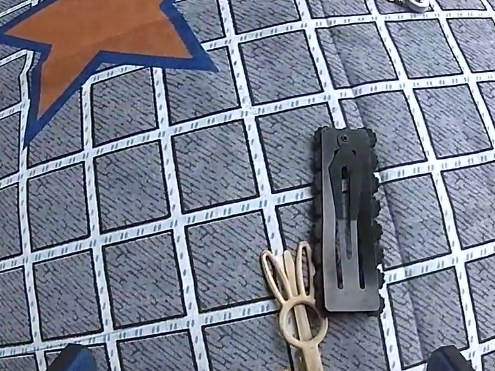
To grasp the black hair clip at 347,233, the gripper must open about 0.026 metres.
